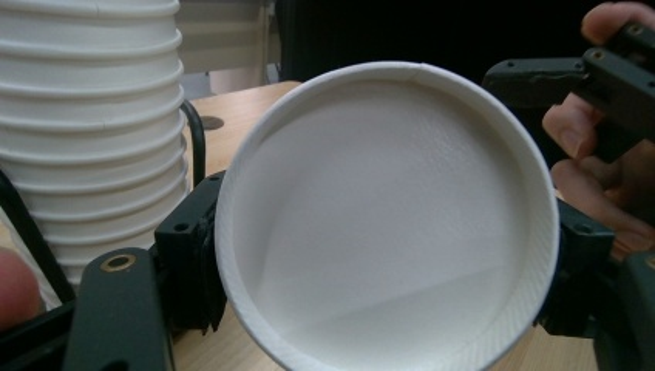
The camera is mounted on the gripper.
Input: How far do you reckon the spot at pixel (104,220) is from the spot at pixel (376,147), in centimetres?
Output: 14 centimetres
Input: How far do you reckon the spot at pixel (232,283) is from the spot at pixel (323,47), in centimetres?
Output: 159 centimetres
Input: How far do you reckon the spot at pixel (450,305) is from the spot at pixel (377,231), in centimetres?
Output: 2 centimetres
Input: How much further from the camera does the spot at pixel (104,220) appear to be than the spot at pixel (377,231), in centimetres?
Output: 7 centimetres
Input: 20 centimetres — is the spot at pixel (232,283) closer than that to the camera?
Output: yes
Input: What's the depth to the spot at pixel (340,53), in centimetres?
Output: 148 centimetres
